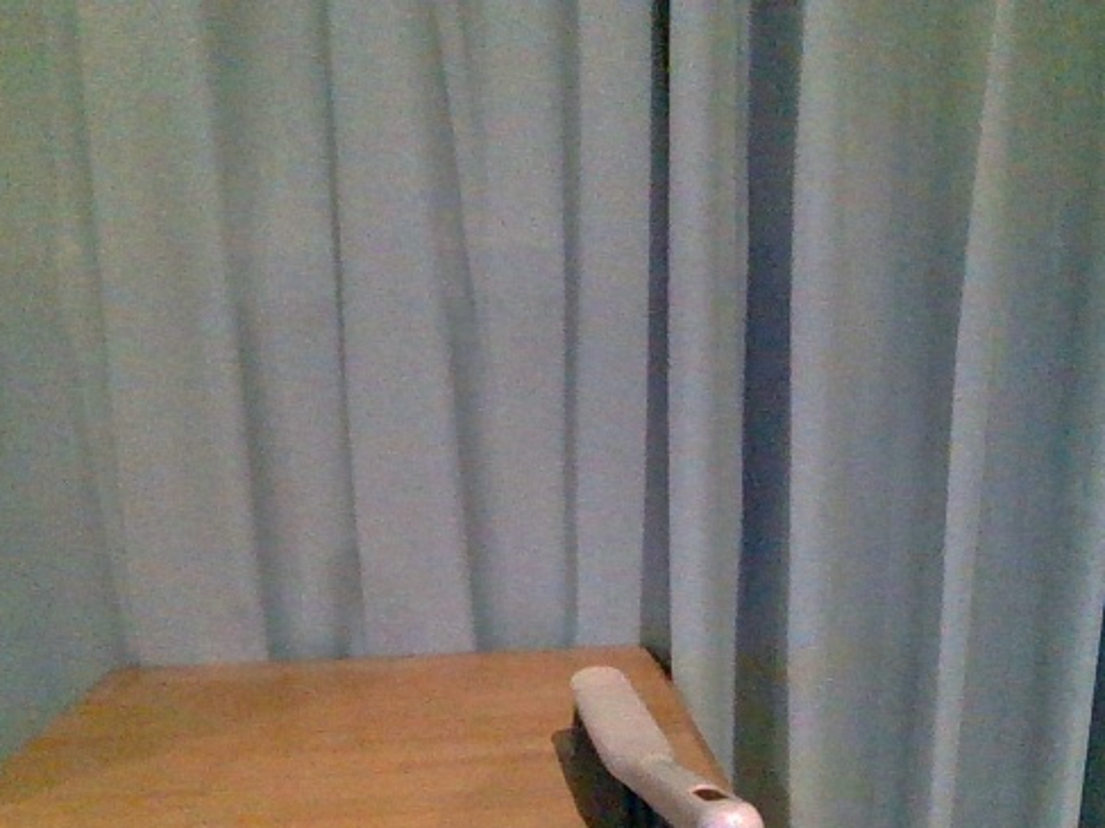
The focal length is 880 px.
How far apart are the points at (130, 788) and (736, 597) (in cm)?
55.2
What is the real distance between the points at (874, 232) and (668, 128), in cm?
20.0
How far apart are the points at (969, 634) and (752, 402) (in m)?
0.308
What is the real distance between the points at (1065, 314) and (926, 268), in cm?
12.3
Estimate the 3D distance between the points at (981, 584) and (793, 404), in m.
0.255
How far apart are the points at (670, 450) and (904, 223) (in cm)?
27.6
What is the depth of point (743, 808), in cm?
32.9
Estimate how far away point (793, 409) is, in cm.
74.6
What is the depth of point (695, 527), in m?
0.746
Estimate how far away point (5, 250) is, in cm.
68.4
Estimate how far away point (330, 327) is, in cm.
74.7
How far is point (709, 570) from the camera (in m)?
0.825
